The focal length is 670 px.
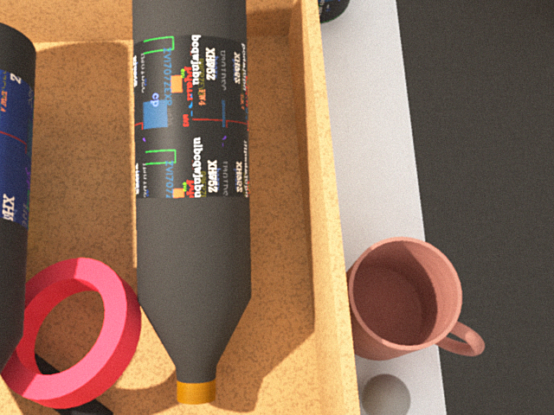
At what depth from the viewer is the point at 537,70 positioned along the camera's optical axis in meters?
1.610

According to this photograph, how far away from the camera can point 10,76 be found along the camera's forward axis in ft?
1.655

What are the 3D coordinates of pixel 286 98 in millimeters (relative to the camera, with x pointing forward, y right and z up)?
(637, 9, 103)

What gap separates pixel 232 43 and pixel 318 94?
0.245 feet

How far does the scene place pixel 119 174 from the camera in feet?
1.977

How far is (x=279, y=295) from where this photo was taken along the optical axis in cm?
58.1

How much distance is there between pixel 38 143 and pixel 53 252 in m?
0.103

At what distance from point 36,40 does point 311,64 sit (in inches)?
11.06

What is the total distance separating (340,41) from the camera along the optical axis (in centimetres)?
66.3

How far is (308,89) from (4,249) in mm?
259

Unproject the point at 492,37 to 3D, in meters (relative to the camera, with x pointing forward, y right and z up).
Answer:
(1.628, 0.516, 0.408)

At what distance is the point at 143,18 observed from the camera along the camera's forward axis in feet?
1.600

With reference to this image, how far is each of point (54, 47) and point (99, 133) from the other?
0.100 m

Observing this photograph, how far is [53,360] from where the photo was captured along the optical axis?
1.808 feet

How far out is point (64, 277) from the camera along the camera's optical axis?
0.519m

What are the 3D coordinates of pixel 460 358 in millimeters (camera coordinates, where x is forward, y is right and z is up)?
(1395, 377, -311)

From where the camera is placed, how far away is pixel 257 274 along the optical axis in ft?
1.919

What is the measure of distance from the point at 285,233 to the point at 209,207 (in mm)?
132
